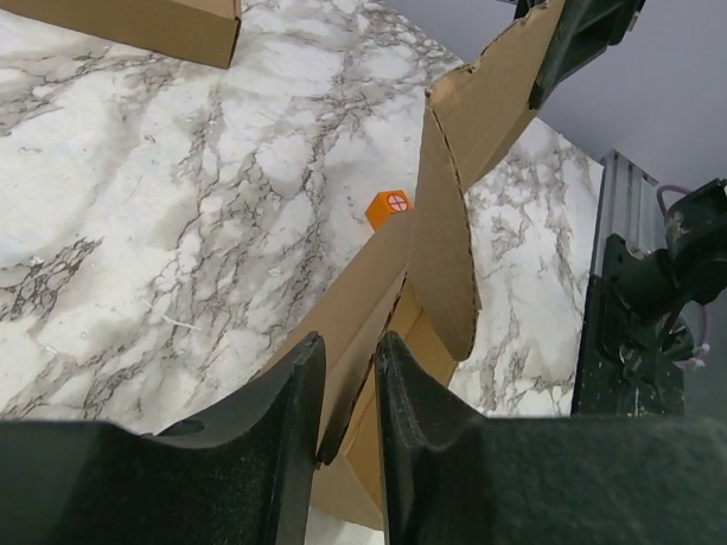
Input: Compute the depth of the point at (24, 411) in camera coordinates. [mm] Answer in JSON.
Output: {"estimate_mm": 239}
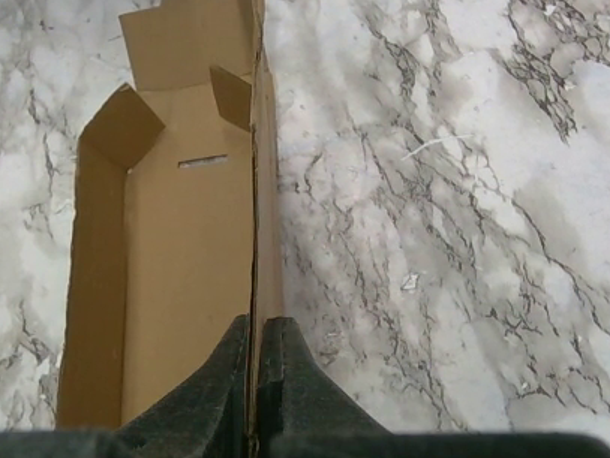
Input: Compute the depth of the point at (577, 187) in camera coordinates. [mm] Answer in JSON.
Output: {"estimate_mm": 312}
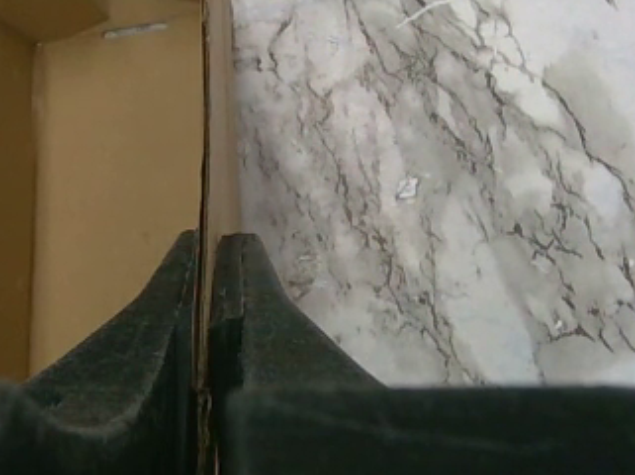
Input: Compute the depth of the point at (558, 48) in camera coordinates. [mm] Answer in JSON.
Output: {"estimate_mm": 317}
